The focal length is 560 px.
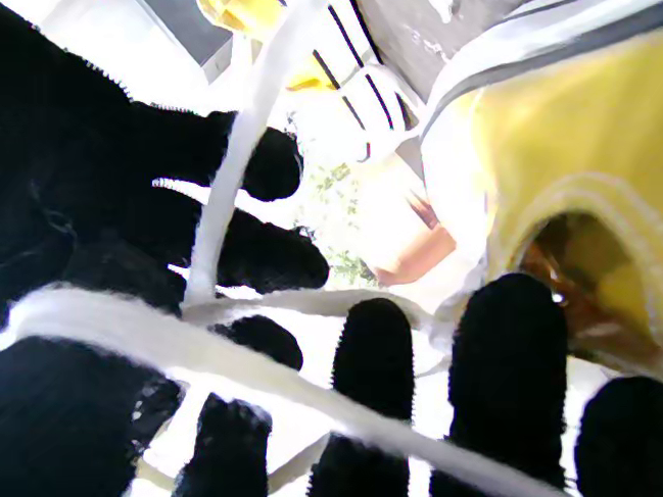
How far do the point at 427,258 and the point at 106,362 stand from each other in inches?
20.58

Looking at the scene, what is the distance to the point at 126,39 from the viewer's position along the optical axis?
2.736 ft

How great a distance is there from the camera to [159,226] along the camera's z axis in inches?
6.30

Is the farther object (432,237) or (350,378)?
(432,237)

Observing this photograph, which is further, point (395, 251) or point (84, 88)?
point (395, 251)

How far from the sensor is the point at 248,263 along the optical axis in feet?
0.49

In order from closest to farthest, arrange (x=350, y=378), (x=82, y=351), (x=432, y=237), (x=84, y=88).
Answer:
(x=82, y=351), (x=350, y=378), (x=84, y=88), (x=432, y=237)

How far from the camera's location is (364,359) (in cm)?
9.8

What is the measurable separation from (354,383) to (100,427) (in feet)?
0.15

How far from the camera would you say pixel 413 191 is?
0.60m

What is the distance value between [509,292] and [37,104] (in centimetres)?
12.4

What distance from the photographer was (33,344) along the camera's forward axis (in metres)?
0.07

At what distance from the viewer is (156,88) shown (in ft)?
2.63

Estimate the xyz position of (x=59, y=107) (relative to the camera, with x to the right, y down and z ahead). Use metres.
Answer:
(-0.070, -0.036, 0.148)

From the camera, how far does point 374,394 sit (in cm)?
9.5

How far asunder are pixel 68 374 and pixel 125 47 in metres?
0.86

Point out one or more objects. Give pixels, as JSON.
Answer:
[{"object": "lace", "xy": [333, 417]}]

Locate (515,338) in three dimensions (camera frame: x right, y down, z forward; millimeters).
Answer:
(27, 14, 82)
